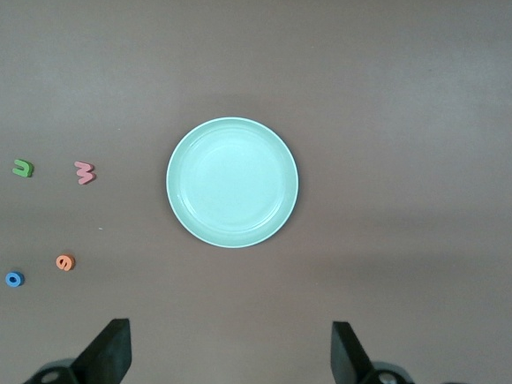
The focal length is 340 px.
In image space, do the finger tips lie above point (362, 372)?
yes
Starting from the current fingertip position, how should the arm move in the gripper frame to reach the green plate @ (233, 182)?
21 mm left; 51 mm up; 378 mm forward
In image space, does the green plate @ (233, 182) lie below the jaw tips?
no
